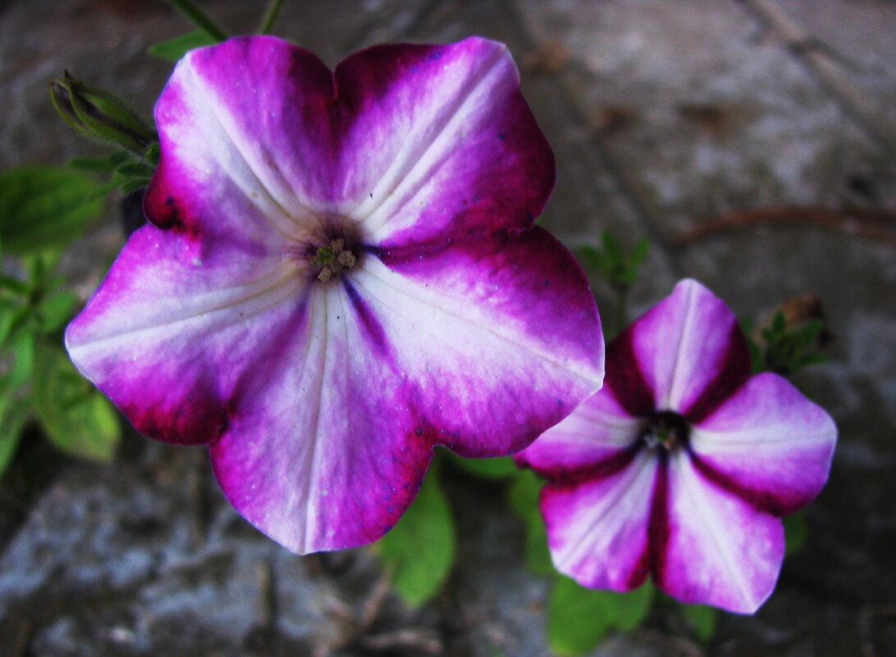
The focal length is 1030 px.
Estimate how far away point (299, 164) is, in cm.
13.2
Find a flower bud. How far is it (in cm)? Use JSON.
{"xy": [100, 115], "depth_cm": 13.8}
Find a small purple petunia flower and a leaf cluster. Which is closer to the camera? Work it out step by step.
Small purple petunia flower: at (343, 278), depth ≈ 14.0 cm
Leaf cluster: at (788, 345), depth ≈ 16.0 cm
Depths: 14.0 < 16.0
Closer to the camera: small purple petunia flower
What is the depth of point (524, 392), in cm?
12.9
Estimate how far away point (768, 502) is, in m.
0.148
